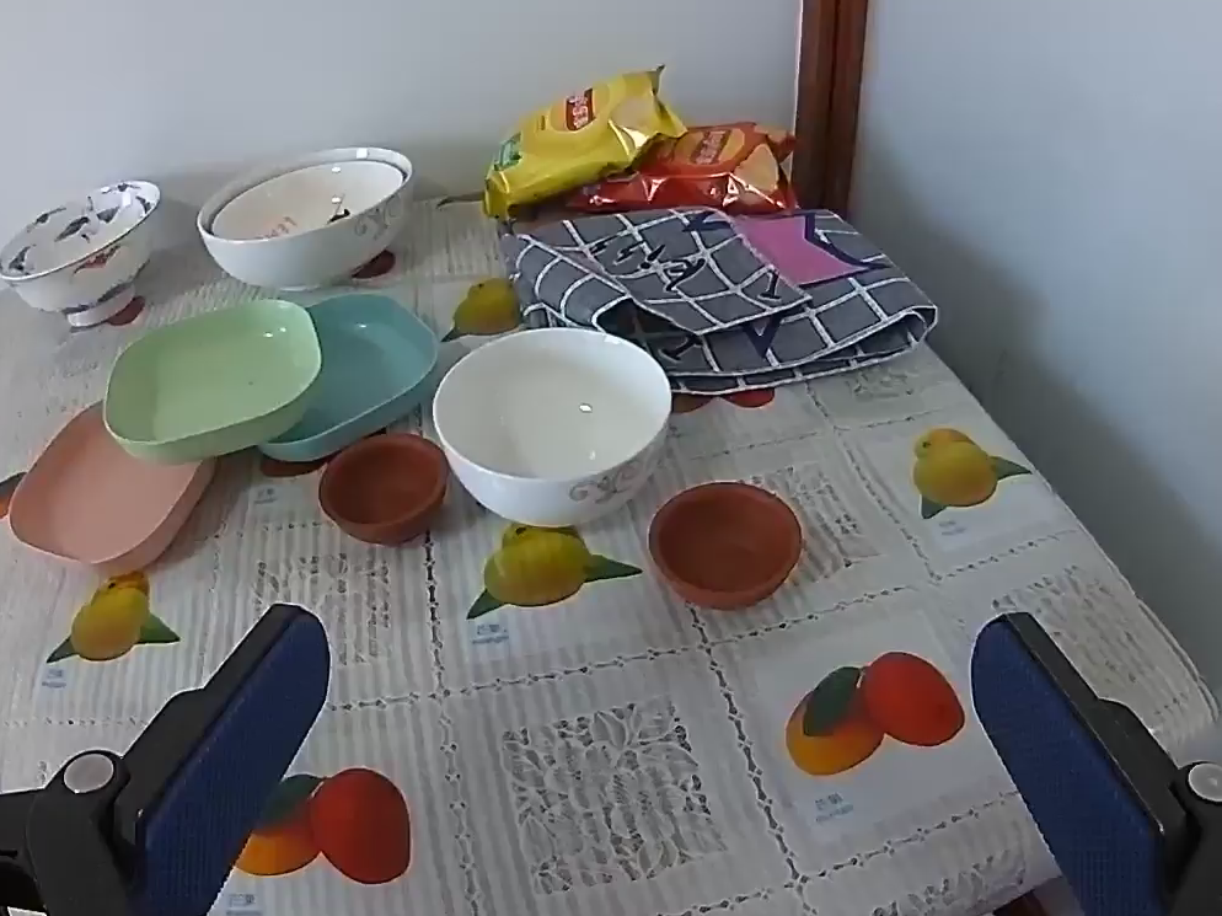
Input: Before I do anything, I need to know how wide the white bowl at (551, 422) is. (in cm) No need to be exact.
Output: Maybe 12 centimetres.
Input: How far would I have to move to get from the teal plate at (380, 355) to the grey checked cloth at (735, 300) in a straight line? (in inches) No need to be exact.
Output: Around 10 inches, point to point.
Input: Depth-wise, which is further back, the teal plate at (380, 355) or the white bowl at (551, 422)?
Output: I think the teal plate.
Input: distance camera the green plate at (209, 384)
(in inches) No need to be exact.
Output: It's about 17 inches away.
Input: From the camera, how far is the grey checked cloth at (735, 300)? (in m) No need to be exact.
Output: Maybe 0.51 metres.
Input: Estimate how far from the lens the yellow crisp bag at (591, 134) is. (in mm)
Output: Close to 608 millimetres.
